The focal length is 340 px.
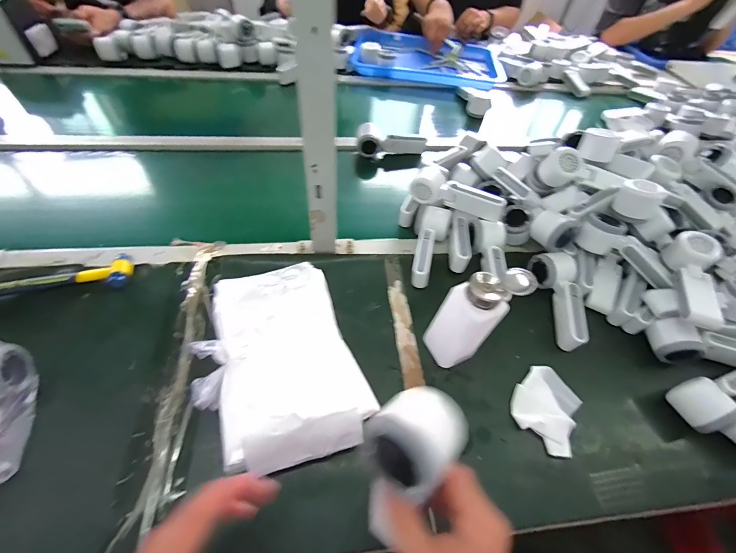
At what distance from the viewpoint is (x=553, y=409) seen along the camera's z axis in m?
0.445

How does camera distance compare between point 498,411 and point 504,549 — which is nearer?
point 504,549

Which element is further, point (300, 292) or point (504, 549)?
point (300, 292)

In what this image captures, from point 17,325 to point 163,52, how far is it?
94.4cm

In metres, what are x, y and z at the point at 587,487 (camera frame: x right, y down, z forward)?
(0.266, 0.255, 0.407)

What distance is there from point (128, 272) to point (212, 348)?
239 millimetres

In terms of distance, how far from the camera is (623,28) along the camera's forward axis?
132.5 centimetres

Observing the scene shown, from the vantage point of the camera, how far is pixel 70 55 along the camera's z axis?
953 millimetres

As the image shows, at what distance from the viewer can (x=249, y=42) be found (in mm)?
999

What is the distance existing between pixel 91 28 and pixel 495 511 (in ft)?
4.536

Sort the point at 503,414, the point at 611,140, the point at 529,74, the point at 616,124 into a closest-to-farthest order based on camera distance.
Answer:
the point at 503,414 < the point at 611,140 < the point at 616,124 < the point at 529,74

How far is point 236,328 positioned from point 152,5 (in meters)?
1.329

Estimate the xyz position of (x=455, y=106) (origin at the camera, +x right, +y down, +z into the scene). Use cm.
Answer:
(27.8, -53.9, 106.8)

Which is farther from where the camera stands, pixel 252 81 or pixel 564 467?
pixel 252 81

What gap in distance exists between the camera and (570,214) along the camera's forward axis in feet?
1.890

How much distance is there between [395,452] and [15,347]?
51.1cm

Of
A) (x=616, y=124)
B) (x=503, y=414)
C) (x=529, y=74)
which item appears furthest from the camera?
(x=529, y=74)

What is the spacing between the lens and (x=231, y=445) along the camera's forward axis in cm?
36.8

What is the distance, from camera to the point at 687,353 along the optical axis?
50.8cm

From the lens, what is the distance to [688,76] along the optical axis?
1225mm

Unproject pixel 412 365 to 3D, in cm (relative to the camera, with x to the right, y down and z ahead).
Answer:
(6.4, 12.9, 48.5)

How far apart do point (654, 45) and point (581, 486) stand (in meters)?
1.791

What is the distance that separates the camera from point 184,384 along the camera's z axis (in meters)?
0.441
